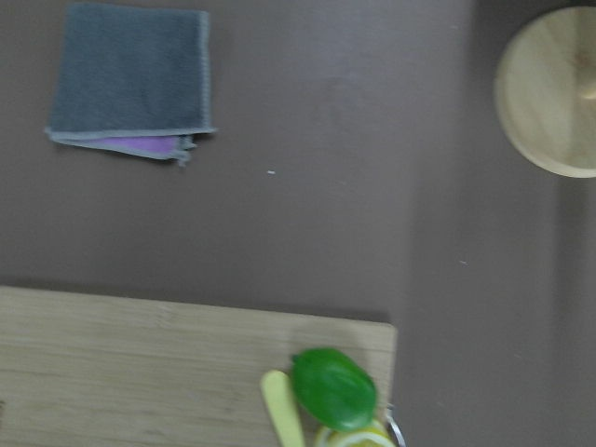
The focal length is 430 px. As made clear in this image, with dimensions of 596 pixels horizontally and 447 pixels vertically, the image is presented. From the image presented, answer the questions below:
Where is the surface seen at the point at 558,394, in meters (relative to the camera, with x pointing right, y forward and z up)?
(0.197, 0.326, -0.131)

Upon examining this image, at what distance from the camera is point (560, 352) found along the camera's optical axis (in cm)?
32.9

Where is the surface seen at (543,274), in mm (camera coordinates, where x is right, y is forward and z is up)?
(189, 333, -40)

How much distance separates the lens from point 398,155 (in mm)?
338

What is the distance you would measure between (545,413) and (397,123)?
0.248m

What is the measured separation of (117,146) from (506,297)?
316 millimetres

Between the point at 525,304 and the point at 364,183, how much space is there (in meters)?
0.155

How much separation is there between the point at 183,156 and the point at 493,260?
251 mm

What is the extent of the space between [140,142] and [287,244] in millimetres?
135

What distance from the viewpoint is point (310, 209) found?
332 mm

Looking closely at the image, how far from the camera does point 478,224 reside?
335 millimetres

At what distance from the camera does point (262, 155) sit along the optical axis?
336 millimetres

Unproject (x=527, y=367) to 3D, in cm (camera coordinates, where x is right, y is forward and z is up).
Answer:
(17.4, 32.7, -11.0)

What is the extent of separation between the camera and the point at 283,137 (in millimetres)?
337

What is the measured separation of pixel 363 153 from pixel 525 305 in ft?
0.562

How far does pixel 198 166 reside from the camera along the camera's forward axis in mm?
333

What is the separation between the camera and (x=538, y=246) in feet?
1.099

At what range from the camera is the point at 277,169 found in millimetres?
335
